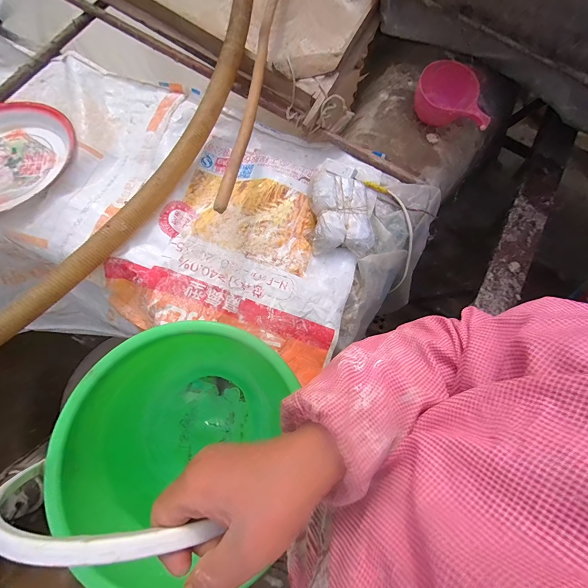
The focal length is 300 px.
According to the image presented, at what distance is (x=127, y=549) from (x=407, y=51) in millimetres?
1337

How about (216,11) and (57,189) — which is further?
(216,11)

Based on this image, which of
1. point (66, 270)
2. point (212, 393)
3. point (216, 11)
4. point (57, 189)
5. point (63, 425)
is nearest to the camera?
point (63, 425)

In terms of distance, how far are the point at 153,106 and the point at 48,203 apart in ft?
1.28

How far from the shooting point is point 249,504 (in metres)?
0.17

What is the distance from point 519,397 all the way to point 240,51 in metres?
0.98

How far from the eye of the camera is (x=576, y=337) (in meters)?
0.18

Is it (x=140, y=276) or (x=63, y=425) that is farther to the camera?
(x=140, y=276)

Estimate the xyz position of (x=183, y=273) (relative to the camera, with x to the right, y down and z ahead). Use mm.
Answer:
(-250, -47, 678)

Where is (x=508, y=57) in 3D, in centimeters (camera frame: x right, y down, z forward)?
(60.6, -66.7, 84.5)

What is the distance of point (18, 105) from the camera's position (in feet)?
2.60

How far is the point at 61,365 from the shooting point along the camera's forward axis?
1.35 metres

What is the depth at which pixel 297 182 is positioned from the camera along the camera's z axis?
0.79 meters

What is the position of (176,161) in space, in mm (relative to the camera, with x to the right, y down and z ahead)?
(-281, -318, 716)

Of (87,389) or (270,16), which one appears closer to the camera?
(87,389)

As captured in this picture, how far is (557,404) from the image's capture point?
160mm

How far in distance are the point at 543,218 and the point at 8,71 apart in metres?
1.75

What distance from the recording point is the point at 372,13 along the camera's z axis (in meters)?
0.94

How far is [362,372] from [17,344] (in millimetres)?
1548

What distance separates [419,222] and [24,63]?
4.027ft

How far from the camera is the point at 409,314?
1326mm

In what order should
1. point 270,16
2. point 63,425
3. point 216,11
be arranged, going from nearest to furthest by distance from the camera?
point 63,425
point 270,16
point 216,11

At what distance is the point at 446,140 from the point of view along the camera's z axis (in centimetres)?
88.2
